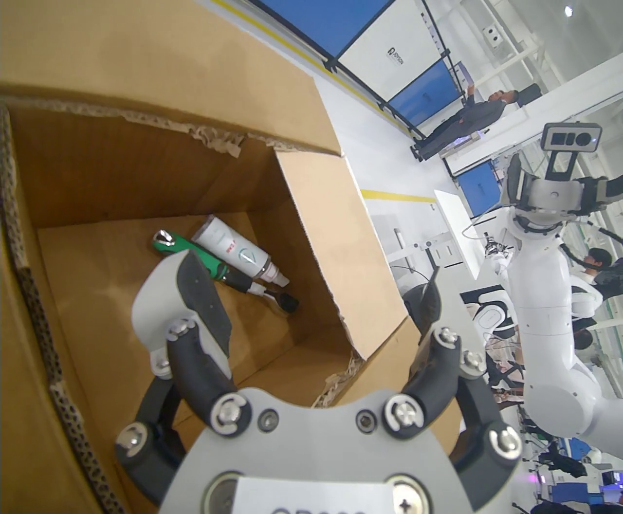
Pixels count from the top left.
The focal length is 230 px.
The image puts the green tube located at (x=177, y=245) at a depth of 25.1 centimeters.
The distance between the lens and the white tube located at (x=238, y=252) is 29.0 centimeters.
In camera coordinates, the spot at (x=150, y=164) has a depth of 18.3 centimeters.
In the comparison between the spot at (x=510, y=82) and the spot at (x=399, y=160), the closer to the camera is the spot at (x=399, y=160).
For the spot at (x=421, y=176) versus the spot at (x=491, y=444), closer to the camera is the spot at (x=491, y=444).
Going straight from the spot at (x=150, y=164) to the white tube located at (x=238, y=252) covers 13.3 centimeters.
Looking through the camera, the spot at (x=408, y=26) is about 250.9 centimeters away.
